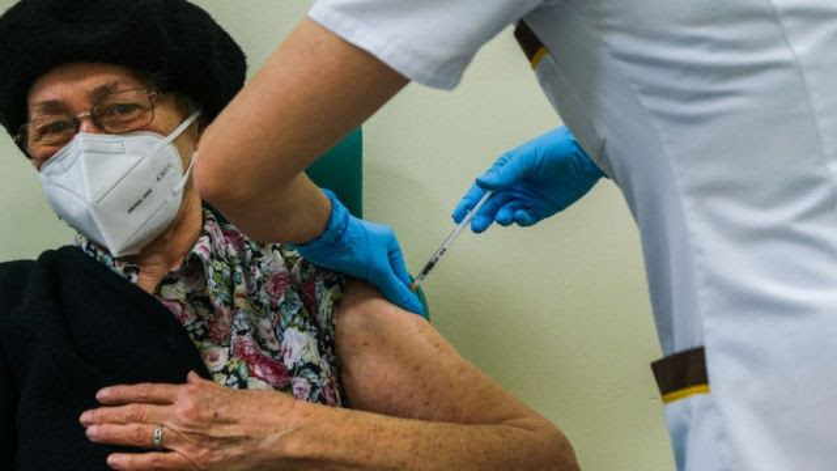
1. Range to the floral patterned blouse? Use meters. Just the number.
1.22
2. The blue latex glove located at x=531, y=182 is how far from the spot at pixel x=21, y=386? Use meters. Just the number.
0.48
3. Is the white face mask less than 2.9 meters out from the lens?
Yep
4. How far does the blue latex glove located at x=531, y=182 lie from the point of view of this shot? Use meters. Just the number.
1.26
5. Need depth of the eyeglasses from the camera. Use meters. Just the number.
1.23
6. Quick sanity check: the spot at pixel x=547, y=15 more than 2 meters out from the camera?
Nope
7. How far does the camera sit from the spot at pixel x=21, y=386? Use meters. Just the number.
1.14
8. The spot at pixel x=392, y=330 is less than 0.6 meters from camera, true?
Nope
